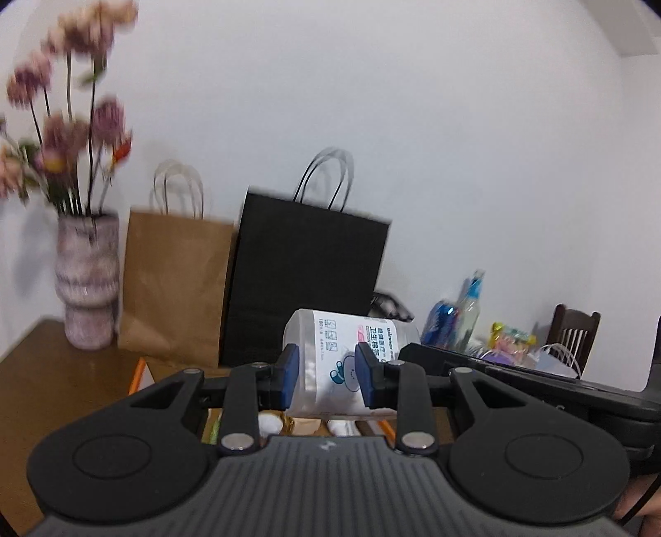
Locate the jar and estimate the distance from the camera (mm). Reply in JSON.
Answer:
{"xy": [326, 355], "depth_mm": 154}

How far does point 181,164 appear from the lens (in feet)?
1.66

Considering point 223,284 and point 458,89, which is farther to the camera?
point 458,89

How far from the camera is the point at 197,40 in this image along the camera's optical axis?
1.440 ft

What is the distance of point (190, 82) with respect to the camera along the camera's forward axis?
1.525 ft

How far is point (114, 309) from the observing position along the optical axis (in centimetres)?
49.2

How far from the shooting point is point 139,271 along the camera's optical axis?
1.598ft

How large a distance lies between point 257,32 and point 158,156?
0.32 meters

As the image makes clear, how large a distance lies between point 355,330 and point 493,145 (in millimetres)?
791

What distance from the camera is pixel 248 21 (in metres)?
0.46

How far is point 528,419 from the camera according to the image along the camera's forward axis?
59mm

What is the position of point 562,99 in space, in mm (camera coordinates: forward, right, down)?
(759, 872, -656)

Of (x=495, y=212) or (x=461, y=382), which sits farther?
(x=495, y=212)

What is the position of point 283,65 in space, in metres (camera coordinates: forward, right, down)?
(0.510, -0.092, -0.420)

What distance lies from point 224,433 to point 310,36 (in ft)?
2.28

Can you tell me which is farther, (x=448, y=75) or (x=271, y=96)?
(x=448, y=75)

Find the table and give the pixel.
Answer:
(62, 372)

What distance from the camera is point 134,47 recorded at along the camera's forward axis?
0.40 m

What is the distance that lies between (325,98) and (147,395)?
62.3cm
